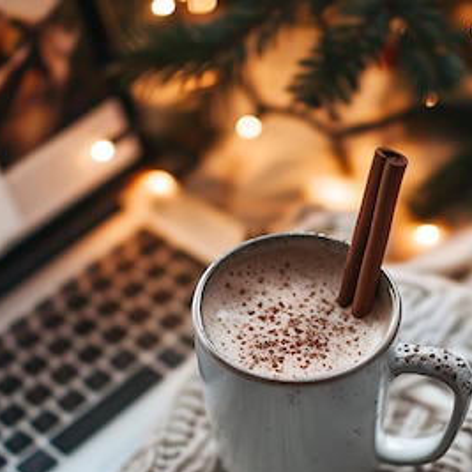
the laptop keyboard camera distance (millimetres): 823
3D dist the hot chocolate drink seen at <290, 312> to the white ceramic mug seen at <320, 403> (millimetres): 54
the hot chocolate drink width (millimetres): 86
